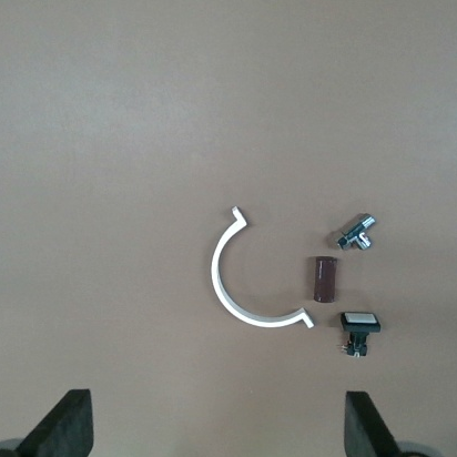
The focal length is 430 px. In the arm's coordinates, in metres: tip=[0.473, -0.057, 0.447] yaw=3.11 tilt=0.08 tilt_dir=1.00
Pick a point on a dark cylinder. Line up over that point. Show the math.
Dark cylinder: at (324, 290)
Where the gripper would land: (251, 247)
Offset right in the image: about 0.101 m
Offset up in the image: about -0.058 m
Image right, in the arm's axes = (cos(yaw), sin(yaw)) = (cos(3.11), sin(3.11)) = (-1.000, 0.032)
Image up, in the arm's axes = (-sin(yaw), cos(yaw)) = (-0.032, -1.000)
Move = offset right * image right + offset up * image up = 0.101 * (-1.000, 0.032) + (-0.058) * (-0.032, -1.000) = (-0.099, 0.061) m
Goal = tip + move = (0.473, -0.057) + (-0.099, 0.061) = (0.374, 0.004) m
Length of the move = sqrt((-0.099)^2 + 0.061^2) = 0.116 m
Lined up before the move (within 0.02 m)? 0.116 >= 0.02, so no
